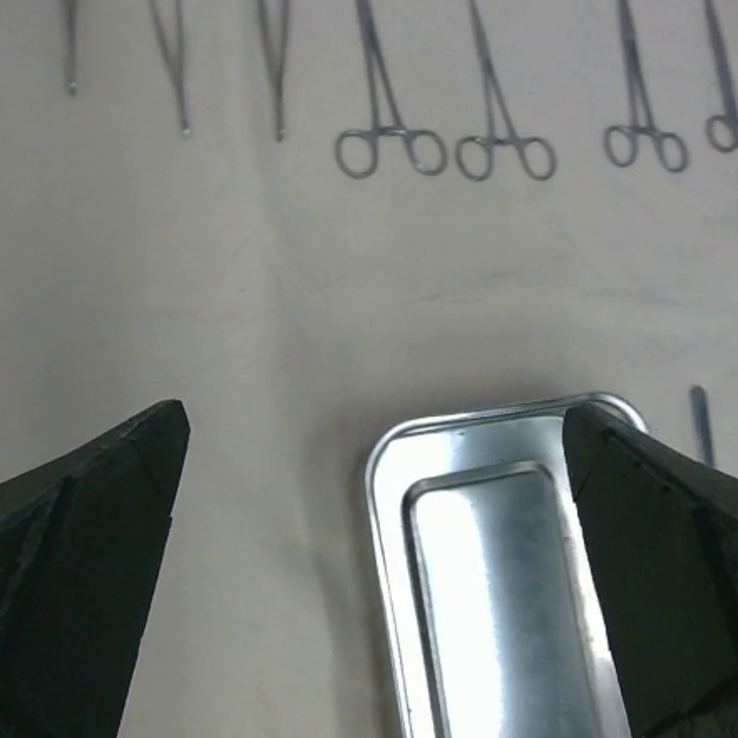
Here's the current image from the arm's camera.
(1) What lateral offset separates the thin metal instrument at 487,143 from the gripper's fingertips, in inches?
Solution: 2.7in to the right.
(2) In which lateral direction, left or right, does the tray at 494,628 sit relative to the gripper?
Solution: Right, that's it.
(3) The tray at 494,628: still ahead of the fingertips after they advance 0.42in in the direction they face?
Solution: Yep
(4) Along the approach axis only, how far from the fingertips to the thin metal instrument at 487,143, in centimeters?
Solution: Estimated 26.8cm.
